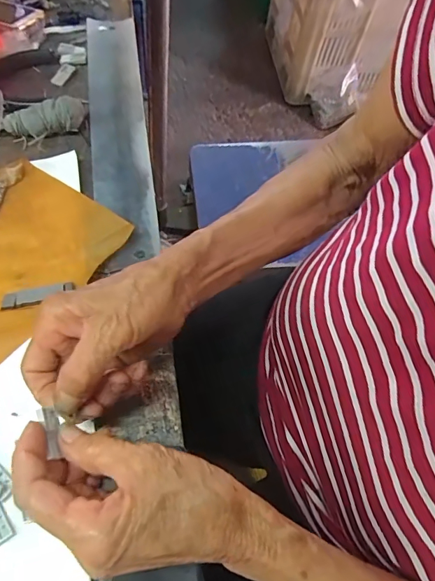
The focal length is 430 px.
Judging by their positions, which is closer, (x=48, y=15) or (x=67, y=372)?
(x=67, y=372)

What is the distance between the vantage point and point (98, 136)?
0.41 m

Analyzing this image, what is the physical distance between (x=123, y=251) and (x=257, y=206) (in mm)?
108

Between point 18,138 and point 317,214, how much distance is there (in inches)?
11.21

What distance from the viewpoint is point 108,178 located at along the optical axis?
389 millimetres

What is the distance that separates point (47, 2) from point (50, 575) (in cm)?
59.1

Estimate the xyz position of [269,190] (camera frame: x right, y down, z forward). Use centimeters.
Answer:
(3.5, -7.2, 33.7)

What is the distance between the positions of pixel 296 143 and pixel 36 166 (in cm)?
99.9

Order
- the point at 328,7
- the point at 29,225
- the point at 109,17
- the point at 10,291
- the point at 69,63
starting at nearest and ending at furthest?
the point at 10,291
the point at 29,225
the point at 69,63
the point at 109,17
the point at 328,7

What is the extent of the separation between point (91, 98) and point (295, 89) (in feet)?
4.12

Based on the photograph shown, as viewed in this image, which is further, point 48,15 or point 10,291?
point 48,15

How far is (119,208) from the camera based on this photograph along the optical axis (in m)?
0.36

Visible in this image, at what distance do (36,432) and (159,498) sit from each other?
73 millimetres

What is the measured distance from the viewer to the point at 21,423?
260mm

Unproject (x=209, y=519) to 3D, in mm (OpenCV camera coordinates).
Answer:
(-4, 102, 183)

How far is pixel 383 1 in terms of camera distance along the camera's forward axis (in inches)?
52.56

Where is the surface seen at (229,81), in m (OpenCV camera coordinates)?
(0.025, -0.699, 1.571)

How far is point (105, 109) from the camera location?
0.43 metres

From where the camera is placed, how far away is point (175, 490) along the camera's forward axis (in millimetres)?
185

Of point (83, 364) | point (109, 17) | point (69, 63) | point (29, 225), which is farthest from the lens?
point (109, 17)

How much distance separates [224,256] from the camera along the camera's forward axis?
29.4cm

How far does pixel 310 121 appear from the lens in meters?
1.55

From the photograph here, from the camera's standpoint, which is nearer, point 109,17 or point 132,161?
point 132,161
